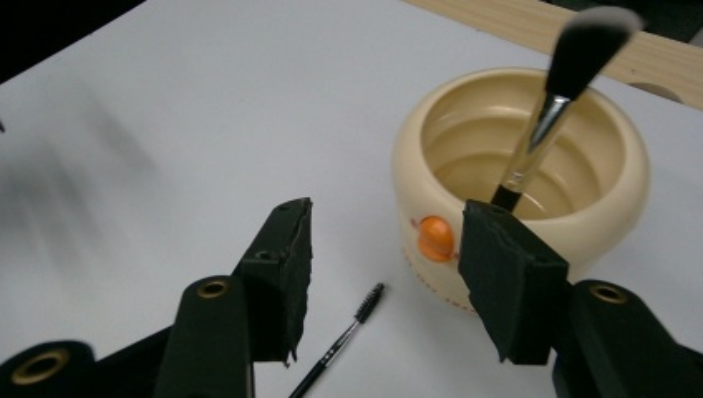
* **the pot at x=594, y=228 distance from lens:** 0.128 m.
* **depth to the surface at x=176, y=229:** 0.278 m.
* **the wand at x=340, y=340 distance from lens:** 0.211 m.
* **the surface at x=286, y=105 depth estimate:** 0.324 m.
